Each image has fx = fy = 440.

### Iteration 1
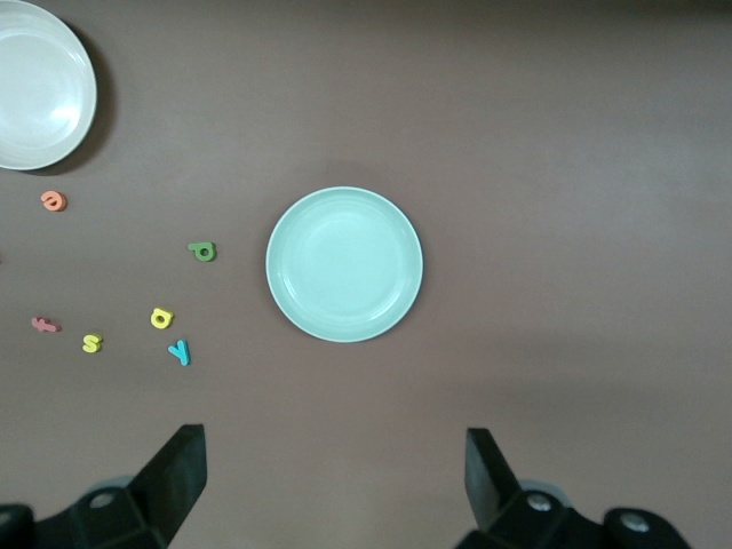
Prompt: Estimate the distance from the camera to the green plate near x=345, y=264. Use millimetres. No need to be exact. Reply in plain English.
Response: Looking through the camera, the green plate near x=345, y=264 is about 585mm away.

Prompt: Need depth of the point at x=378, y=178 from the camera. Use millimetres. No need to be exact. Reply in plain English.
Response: From the lens, the point at x=378, y=178 is about 575mm away.

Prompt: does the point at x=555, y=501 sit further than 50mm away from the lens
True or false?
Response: True

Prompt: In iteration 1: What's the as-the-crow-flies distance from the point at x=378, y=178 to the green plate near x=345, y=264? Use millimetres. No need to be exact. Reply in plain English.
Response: Measured in 3D, the distance from the point at x=378, y=178 to the green plate near x=345, y=264 is 119mm.


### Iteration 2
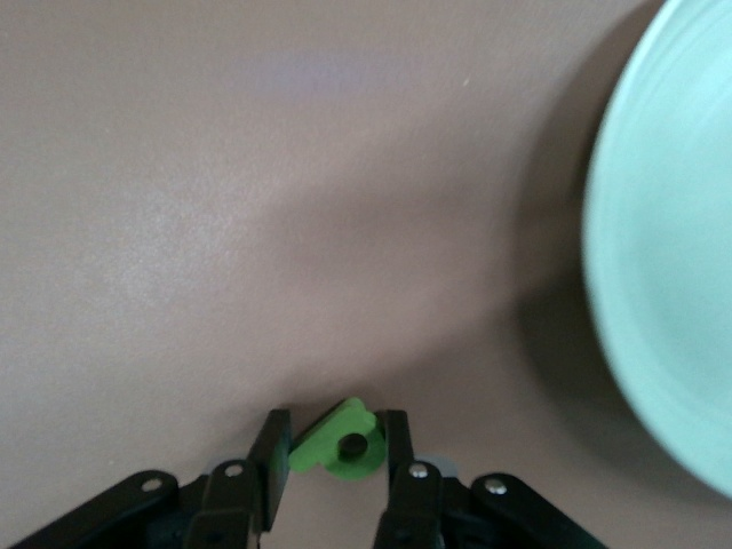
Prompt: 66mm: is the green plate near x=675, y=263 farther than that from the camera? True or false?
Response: True

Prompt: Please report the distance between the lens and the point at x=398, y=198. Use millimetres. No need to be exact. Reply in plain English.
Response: From where the picture was taken, the point at x=398, y=198 is about 150mm away.

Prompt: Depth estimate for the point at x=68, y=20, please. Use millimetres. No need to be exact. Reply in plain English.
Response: From the viewpoint of this photo, the point at x=68, y=20 is 142mm away.

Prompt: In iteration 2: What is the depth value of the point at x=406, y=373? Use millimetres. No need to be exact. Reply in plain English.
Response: The z-distance from the camera to the point at x=406, y=373 is 158mm.

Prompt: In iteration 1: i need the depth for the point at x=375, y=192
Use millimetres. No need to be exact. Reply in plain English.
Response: The point at x=375, y=192 lies at roughly 577mm from the camera.

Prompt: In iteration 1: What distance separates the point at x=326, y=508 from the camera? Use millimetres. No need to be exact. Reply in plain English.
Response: From the lens, the point at x=326, y=508 is about 632mm away.

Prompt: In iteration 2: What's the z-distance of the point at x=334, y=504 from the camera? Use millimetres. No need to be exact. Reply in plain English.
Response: In camera coordinates, the point at x=334, y=504 has a depth of 165mm.

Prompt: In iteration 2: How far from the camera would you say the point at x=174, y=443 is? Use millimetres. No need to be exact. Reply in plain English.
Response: Along the camera's viewing axis, the point at x=174, y=443 is 161mm out.

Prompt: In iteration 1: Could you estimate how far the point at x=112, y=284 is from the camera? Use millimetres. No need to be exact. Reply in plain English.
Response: The camera sees the point at x=112, y=284 at a depth of 594mm.

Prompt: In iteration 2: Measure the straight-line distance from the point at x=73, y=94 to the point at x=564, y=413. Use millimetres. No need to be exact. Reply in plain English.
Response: The distance from the point at x=73, y=94 to the point at x=564, y=413 is 202mm.

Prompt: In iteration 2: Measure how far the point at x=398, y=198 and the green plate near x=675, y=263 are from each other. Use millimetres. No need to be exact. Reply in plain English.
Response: distance from the point at x=398, y=198 to the green plate near x=675, y=263 is roughly 96mm

